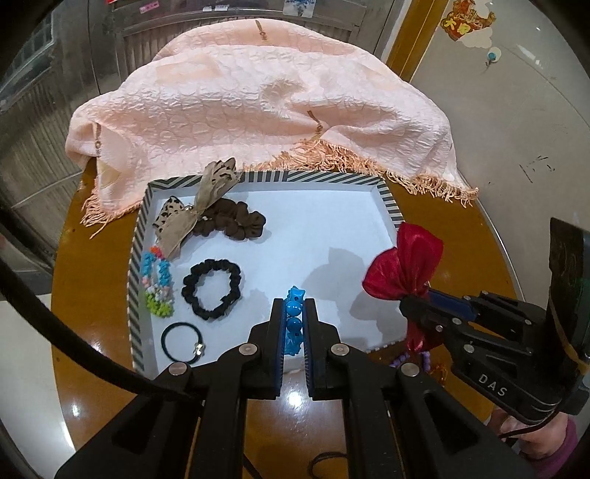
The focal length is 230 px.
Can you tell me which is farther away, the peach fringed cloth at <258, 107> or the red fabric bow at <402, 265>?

the peach fringed cloth

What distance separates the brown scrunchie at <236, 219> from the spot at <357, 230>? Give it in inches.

approx. 6.4 in

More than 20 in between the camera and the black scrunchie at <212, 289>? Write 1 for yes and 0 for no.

0

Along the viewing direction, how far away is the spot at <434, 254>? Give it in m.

approx. 0.159 m

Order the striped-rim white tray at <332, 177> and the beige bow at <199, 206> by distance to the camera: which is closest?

the beige bow

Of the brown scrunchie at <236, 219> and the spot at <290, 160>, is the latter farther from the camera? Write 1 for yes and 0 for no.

1

